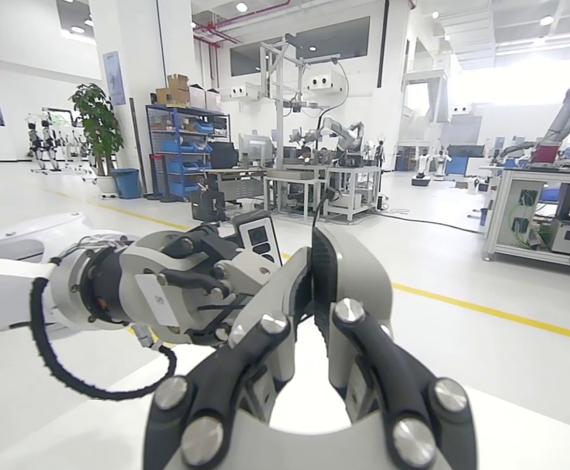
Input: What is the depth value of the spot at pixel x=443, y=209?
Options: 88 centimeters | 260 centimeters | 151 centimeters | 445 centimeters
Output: 445 centimeters
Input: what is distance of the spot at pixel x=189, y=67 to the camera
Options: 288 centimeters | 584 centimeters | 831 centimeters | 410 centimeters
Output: 410 centimeters
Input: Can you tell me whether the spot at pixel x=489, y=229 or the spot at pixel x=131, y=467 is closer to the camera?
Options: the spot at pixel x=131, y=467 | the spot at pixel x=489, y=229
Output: the spot at pixel x=131, y=467
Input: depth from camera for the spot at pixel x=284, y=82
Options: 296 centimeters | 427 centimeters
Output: 427 centimeters
